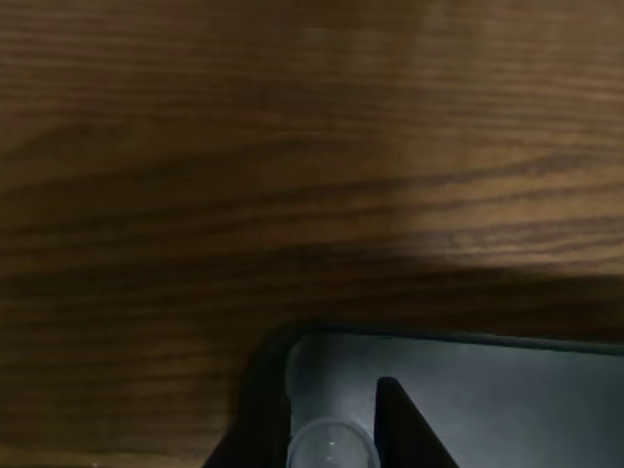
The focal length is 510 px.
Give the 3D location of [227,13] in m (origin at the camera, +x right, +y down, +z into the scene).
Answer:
(-0.034, -0.088, 0.202)

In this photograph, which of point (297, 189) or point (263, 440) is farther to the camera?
point (297, 189)

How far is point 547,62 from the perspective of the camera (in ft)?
0.65

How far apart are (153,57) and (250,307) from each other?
0.346ft

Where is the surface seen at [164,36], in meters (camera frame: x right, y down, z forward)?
(-0.058, -0.079, 0.202)

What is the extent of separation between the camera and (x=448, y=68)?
0.20 m

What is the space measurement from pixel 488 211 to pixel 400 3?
90 millimetres

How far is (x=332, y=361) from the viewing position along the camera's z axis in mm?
188

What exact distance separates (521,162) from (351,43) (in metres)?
0.08

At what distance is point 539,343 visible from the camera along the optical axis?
0.19 meters

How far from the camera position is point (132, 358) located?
0.634 feet

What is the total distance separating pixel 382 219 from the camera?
0.20 m

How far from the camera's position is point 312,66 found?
7.87 inches

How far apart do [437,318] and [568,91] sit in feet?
0.34

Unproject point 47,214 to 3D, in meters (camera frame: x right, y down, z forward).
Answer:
(-0.101, -0.008, 0.198)

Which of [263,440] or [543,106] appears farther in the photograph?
[543,106]

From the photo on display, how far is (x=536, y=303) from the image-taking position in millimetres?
190

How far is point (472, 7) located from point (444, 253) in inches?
3.96

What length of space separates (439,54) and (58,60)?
5.95 inches

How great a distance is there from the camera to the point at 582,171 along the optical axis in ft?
0.64
